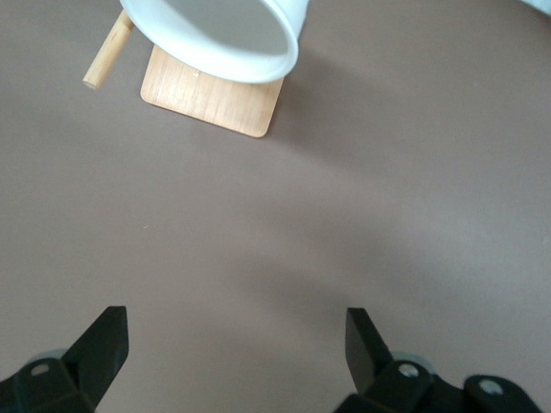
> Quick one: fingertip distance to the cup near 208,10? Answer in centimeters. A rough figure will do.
About 17 cm
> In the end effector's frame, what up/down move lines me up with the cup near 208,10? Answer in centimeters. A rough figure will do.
Up 16 cm
